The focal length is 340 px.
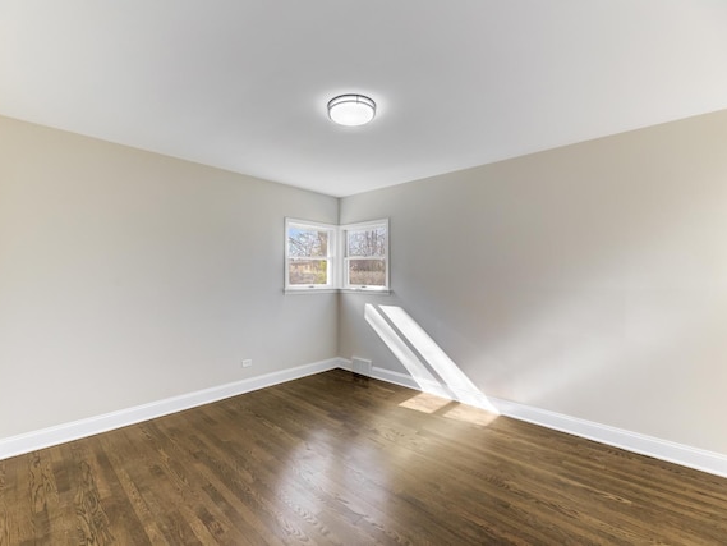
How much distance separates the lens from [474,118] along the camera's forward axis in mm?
2578

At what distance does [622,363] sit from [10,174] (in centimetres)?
510

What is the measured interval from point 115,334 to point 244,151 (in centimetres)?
208

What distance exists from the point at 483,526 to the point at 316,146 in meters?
3.09

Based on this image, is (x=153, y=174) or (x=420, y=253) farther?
(x=420, y=253)

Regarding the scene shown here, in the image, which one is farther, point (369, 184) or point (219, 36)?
point (369, 184)

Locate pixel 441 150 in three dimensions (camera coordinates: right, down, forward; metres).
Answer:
(0.74, -1.17, 3.24)

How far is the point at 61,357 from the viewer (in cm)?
272

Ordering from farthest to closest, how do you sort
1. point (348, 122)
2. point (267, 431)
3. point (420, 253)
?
point (420, 253), point (267, 431), point (348, 122)

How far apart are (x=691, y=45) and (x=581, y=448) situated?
2.80 metres

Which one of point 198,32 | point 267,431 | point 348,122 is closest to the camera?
point 198,32

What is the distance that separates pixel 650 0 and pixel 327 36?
145 centimetres

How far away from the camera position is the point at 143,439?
110 inches

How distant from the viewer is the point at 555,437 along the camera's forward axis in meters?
2.97

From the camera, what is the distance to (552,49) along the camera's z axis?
180cm

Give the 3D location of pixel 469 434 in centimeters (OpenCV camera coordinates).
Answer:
(94, 144, 303)

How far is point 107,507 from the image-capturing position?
1.98 meters

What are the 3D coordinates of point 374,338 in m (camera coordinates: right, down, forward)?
(0.15, 0.90, 4.64)

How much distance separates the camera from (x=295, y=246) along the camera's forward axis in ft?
15.3

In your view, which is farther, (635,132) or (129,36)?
(635,132)

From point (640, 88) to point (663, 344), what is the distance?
1.88 metres

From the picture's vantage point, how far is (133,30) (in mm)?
1640

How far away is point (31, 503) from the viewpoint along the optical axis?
1996mm
